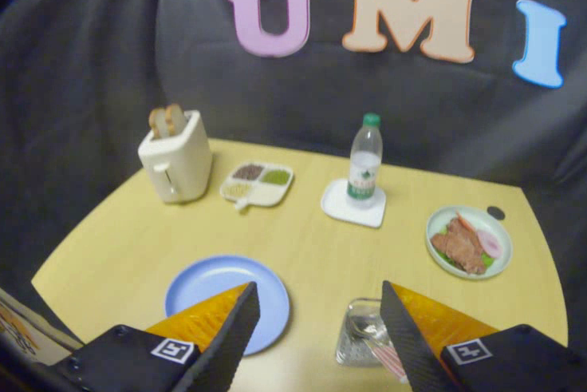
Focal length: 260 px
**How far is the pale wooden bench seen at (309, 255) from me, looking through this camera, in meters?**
0.459 m

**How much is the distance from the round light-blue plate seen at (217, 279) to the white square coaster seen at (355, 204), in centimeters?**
32.4 cm

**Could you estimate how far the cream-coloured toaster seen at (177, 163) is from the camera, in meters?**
0.480 m

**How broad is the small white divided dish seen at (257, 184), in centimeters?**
17.2 cm

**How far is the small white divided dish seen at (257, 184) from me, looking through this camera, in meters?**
0.596 m

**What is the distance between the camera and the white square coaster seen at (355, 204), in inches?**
21.7 in

